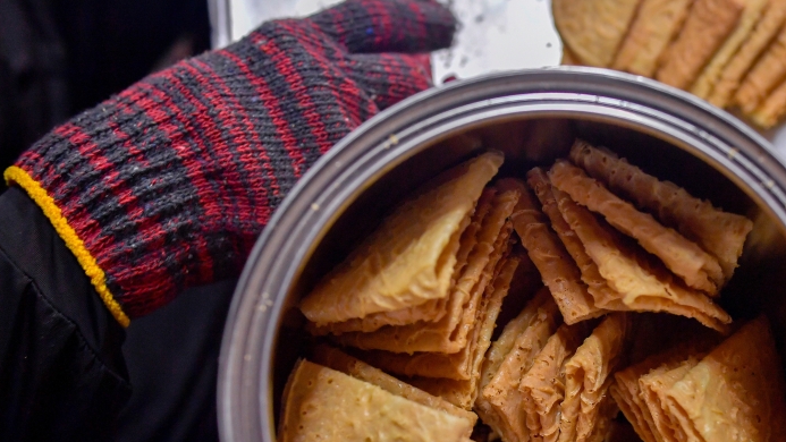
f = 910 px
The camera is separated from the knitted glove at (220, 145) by 0.336 meters.
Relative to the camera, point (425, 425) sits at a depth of 0.307 meters.
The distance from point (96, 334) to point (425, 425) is 0.131 meters.
